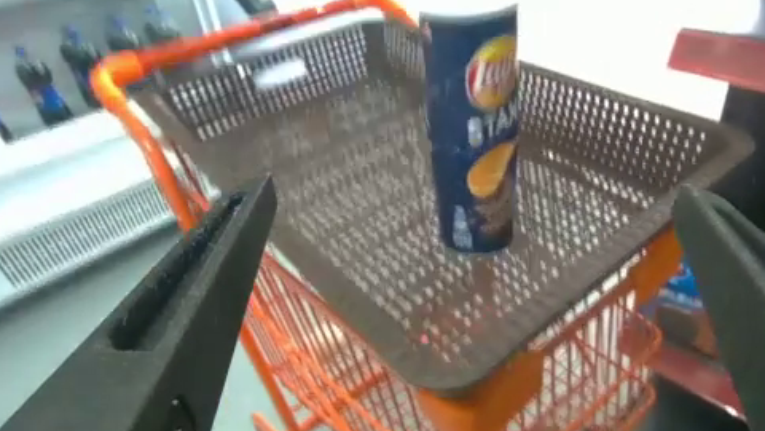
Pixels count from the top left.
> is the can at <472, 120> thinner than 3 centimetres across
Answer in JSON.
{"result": false}
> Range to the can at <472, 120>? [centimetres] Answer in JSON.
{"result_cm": 36.5}
